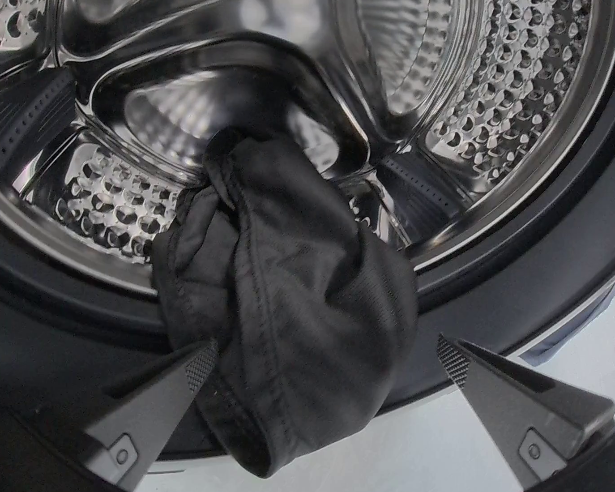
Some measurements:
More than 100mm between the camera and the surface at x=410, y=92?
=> yep
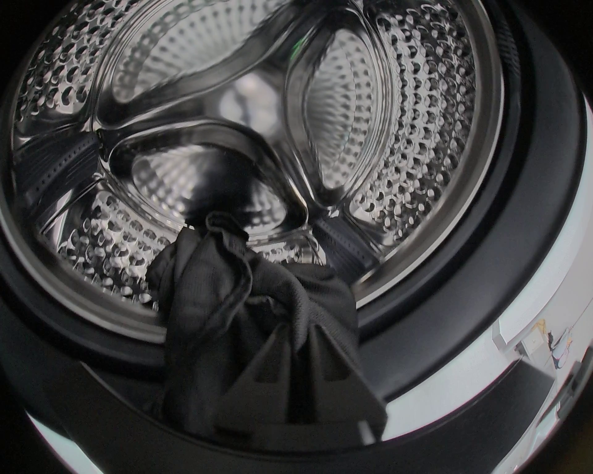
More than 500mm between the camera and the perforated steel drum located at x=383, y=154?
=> nope
